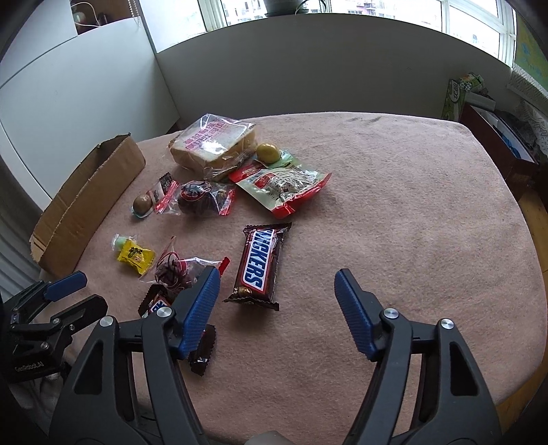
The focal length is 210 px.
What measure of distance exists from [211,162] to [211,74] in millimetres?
634

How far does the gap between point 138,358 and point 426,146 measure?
1.340ft

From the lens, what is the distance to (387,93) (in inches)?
23.46

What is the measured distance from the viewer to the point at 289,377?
11.0 cm

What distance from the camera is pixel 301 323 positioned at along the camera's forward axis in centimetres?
13.3

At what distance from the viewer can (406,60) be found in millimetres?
470

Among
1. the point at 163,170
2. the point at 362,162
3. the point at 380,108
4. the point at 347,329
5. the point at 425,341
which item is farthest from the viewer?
the point at 380,108

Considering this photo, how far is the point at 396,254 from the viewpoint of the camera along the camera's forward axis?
14.9cm

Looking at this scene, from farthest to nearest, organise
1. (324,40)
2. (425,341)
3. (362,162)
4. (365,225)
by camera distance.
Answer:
(324,40) > (362,162) > (365,225) > (425,341)

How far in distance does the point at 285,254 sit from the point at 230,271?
4.8 centimetres

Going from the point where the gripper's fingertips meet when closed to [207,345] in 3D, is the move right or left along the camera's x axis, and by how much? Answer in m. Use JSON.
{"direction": "left", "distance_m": 0.049}

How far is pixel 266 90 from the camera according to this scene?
2.185ft

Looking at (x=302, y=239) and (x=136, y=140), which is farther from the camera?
(x=136, y=140)

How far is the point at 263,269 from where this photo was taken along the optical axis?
0.144m

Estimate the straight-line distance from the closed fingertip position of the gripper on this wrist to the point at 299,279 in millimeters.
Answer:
33

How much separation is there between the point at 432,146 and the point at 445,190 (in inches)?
3.47

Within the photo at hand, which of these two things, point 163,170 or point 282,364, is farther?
point 163,170

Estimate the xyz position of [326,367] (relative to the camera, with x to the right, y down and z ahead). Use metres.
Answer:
(0.034, 0.100, 0.110)

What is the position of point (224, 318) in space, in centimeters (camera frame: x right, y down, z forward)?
(-3.8, 7.8, 14.3)

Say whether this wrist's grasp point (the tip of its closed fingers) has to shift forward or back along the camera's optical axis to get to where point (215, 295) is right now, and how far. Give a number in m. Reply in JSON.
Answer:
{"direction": "back", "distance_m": 0.022}

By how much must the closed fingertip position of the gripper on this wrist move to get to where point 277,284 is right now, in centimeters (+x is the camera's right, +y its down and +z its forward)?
(0.1, 1.5, 2.6)

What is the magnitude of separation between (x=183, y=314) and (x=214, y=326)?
7.8 centimetres

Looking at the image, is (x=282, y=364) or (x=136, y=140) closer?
(x=282, y=364)

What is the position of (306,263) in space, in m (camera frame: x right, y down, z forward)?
(0.025, 0.037, 0.161)

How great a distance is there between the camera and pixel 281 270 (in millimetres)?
161

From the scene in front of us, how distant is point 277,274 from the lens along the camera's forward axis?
16.0 centimetres

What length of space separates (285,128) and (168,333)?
0.293 m
